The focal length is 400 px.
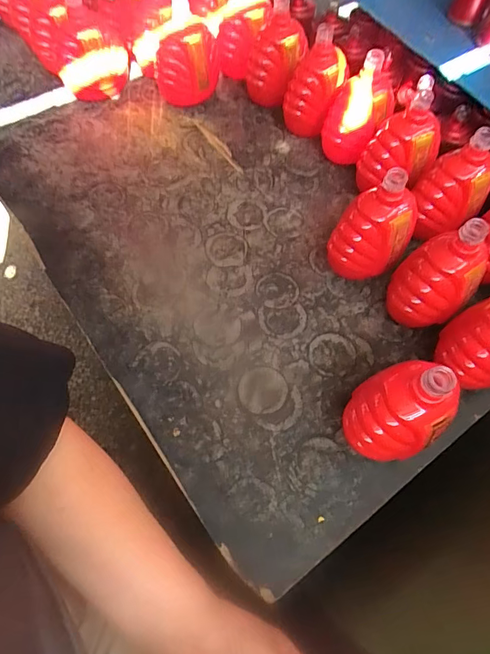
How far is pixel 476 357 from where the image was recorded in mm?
461

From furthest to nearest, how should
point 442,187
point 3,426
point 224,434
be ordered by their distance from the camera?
point 442,187 > point 224,434 > point 3,426

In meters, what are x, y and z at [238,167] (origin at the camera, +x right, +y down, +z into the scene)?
(-0.013, -0.290, 0.732)

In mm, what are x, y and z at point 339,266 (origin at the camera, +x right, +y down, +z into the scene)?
(137, -88, 588)

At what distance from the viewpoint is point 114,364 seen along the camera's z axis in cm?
56.0

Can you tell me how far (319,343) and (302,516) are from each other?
0.730ft

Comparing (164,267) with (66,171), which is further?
(66,171)

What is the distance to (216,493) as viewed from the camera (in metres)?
0.475

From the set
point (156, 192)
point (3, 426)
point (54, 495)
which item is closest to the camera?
point (3, 426)

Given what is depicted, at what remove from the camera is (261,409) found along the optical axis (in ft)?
1.716

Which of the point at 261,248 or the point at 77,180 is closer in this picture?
the point at 261,248

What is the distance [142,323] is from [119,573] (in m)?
0.329

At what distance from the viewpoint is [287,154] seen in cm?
73.3

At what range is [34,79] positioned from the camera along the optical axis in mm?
803

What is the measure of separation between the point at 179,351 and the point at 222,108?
1.675 ft

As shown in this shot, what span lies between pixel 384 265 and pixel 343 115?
26.1 cm

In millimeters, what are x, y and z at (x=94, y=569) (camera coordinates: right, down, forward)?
(-125, 202, 336)

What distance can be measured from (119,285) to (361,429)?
40.3 centimetres

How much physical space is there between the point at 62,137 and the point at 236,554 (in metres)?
0.767

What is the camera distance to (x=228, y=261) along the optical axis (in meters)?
0.636

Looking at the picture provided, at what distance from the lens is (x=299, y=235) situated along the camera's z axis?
657 millimetres

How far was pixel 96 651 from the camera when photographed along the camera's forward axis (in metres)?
0.333

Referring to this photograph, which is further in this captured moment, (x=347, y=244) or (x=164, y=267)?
(x=164, y=267)
